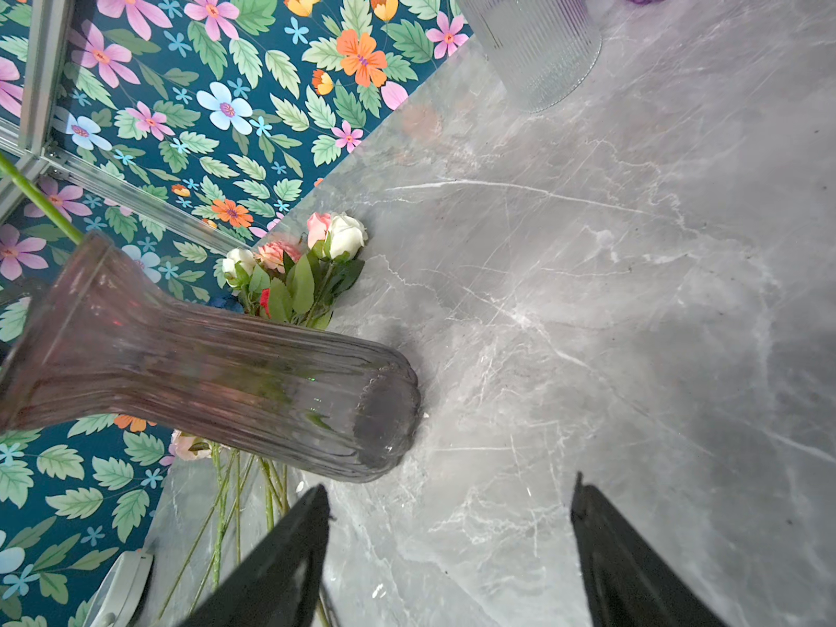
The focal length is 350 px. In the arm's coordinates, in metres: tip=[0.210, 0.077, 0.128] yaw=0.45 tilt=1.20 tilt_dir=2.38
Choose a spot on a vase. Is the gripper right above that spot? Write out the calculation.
Vase: pixel (305, 397)
Where the gripper would land: (612, 526)
Gap right in the image ~ -0.143 m
Gap up in the image ~ 0.069 m
Image right, in the arm's axes = (cos(yaw), sin(yaw)) = (cos(0.45), sin(0.45)) = (0.900, 0.435)
Image up, in the arm's axes = (-sin(yaw), cos(yaw)) = (-0.435, 0.900)
Move = gap right * image right + gap up * image up = -0.143 * (0.900, 0.435) + 0.069 * (-0.435, 0.900) = (-0.159, 0.000) m
New position = tip + move = (0.210, 0.077) + (-0.159, 0.000) = (0.051, 0.077) m
Distance to move = sqrt((-0.159)**2 + 0.000**2) = 0.159 m
Lined up (within 0.02 m)? 0.159 >= 0.02, so no
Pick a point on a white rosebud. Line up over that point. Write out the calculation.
White rosebud: pixel (347, 231)
Where the gripper would land: (612, 526)
Gap right in the image ~ -0.221 m
Gap up in the image ~ 0.296 m
Image right, in the arm's axes = (cos(yaw), sin(yaw)) = (cos(0.45), sin(0.45)) = (0.900, 0.435)
Image up, in the arm's axes = (-sin(yaw), cos(yaw)) = (-0.435, 0.900)
Move = gap right * image right + gap up * image up = -0.221 * (0.900, 0.435) + 0.296 * (-0.435, 0.900) = (-0.328, 0.170) m
New position = tip + move = (0.210, 0.077) + (-0.328, 0.170) = (-0.118, 0.247) m
Distance to move = sqrt((-0.328)**2 + 0.170**2) = 0.369 m
Lined up before moving (within 0.02 m)? 0.369 >= 0.02, so no
